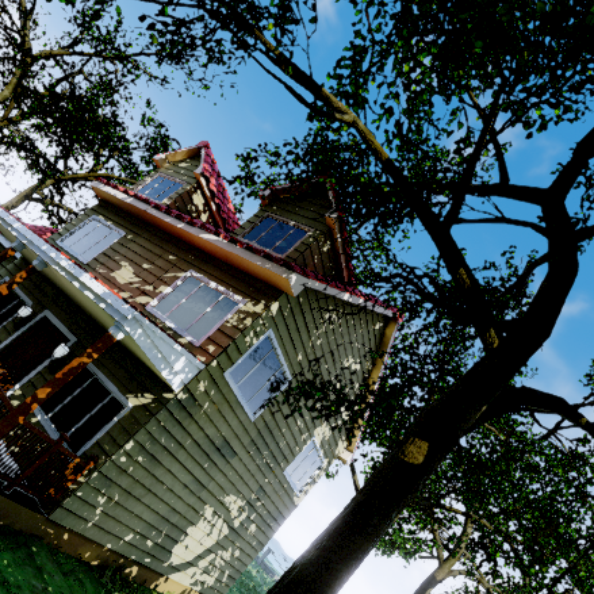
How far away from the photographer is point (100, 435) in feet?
24.1

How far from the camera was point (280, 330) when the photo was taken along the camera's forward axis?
30.4 feet

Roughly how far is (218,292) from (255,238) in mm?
1795

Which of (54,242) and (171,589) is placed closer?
(171,589)

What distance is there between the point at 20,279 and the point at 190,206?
5794mm

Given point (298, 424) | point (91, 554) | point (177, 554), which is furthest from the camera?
point (298, 424)

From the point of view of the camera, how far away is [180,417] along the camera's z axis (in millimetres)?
7909

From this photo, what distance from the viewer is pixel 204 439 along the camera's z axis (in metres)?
8.71

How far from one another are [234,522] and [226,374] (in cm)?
511

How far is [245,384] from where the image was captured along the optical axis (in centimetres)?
914

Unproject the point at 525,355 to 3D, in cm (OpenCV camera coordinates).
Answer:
(235, 62, 460)

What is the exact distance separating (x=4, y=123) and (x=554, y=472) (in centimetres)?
4175

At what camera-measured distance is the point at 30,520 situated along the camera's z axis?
6257mm

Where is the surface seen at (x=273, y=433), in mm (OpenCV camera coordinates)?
(-603, 3474, 10688)

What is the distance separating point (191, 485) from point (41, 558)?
3.30 m

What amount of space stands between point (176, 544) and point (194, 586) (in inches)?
90.2

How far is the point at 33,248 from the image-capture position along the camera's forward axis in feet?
27.6

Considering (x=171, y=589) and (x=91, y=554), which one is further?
(x=171, y=589)

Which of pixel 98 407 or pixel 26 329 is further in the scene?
pixel 26 329

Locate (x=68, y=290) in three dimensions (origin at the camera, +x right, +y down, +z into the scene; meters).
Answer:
(-4.89, -0.13, 8.96)

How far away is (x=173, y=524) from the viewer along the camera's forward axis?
355 inches

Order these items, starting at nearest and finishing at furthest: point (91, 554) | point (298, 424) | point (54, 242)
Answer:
point (91, 554) → point (298, 424) → point (54, 242)

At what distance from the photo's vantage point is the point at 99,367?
8498 millimetres
